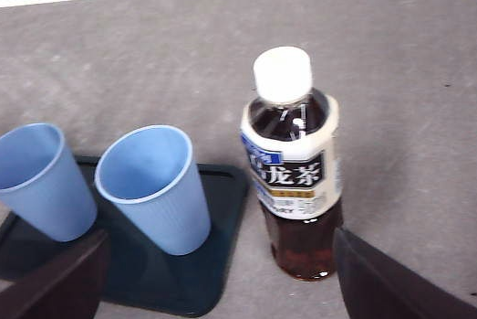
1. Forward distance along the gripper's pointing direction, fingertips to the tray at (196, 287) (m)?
0.188 m.
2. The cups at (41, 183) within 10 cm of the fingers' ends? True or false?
False.
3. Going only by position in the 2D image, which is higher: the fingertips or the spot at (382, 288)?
The fingertips.
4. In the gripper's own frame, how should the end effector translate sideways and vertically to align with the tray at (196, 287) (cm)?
Left 2.2 cm, then down 17.7 cm.
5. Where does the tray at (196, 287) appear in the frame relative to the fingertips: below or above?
Below.
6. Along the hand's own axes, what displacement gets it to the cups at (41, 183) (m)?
Left 0.155 m, then down 0.088 m, then forward 0.215 m.
